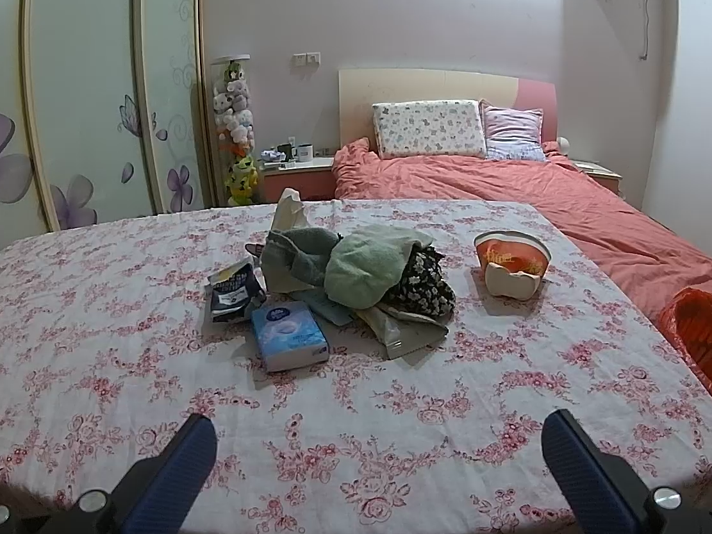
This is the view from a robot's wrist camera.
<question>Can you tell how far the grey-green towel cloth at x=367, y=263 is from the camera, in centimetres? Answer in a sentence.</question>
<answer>The grey-green towel cloth at x=367, y=263 appears at a camera distance of 34.9 cm.</answer>
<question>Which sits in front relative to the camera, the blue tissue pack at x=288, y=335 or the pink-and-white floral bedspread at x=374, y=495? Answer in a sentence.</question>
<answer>Of the blue tissue pack at x=288, y=335 and the pink-and-white floral bedspread at x=374, y=495, the shallower in depth is the pink-and-white floral bedspread.</answer>
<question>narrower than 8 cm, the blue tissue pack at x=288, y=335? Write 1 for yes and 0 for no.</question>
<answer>1</answer>
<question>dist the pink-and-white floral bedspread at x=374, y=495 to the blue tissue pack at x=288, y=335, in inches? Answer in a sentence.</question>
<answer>The direct distance between the pink-and-white floral bedspread at x=374, y=495 and the blue tissue pack at x=288, y=335 works out to 6.0 in.</answer>
